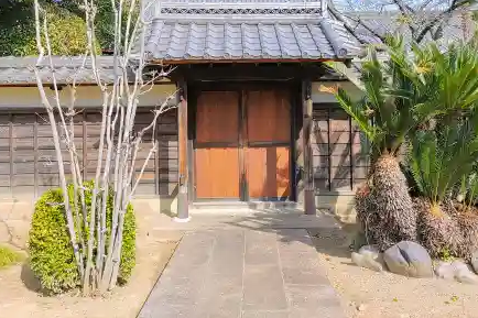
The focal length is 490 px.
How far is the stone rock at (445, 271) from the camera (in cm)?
543.0
